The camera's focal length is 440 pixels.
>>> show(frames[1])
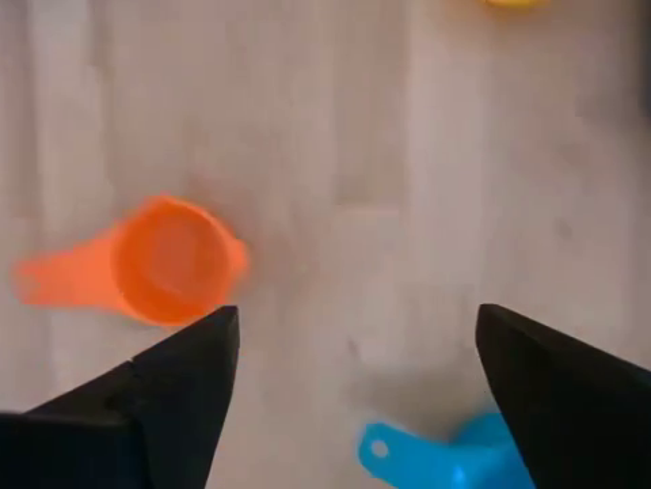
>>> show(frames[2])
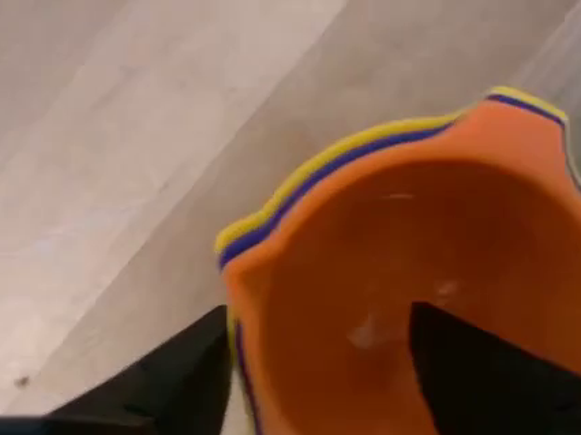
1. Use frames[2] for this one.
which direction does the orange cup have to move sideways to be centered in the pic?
Left
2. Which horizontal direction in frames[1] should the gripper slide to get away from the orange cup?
Right
